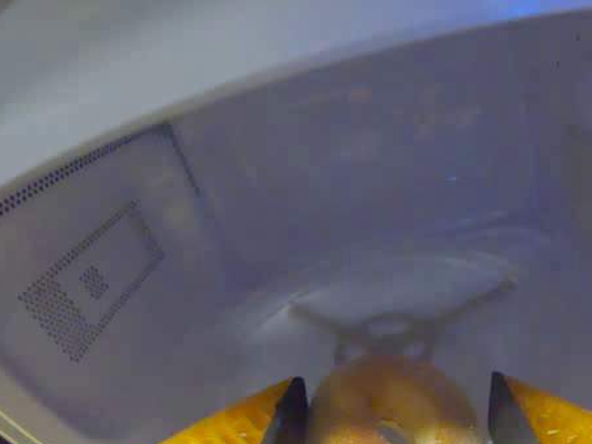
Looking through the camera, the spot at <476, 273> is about 25 cm away.
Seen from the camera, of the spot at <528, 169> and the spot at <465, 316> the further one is the spot at <528, 169>.
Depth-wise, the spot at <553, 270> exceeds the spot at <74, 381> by 4 cm.
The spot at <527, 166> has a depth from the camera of 28 cm.
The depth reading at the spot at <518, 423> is 10 cm.
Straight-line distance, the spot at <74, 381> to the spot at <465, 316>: 23 cm.
